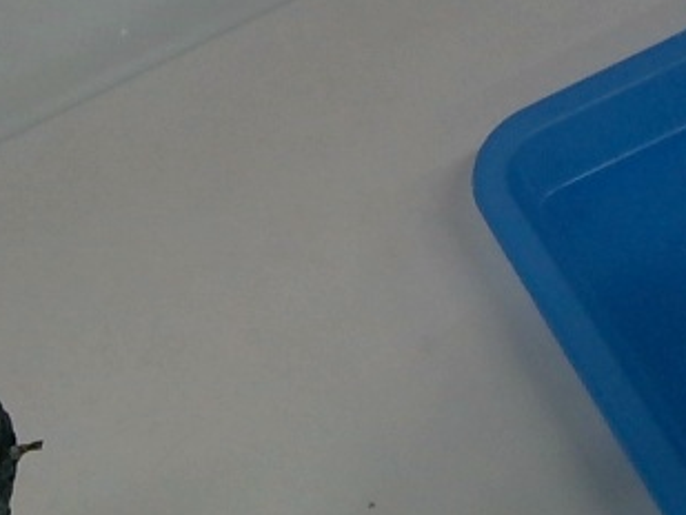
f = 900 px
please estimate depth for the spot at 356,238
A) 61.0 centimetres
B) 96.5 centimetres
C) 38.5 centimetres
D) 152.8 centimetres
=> C) 38.5 centimetres
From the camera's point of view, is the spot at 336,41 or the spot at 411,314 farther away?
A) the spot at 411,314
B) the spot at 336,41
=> B) the spot at 336,41
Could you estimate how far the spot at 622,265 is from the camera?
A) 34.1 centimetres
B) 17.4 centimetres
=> A) 34.1 centimetres
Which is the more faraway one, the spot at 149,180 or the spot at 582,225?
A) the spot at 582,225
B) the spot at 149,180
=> B) the spot at 149,180
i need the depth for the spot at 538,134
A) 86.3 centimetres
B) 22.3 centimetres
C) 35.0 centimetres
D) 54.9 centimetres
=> C) 35.0 centimetres
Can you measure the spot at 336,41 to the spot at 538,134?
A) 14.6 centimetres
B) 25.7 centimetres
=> A) 14.6 centimetres
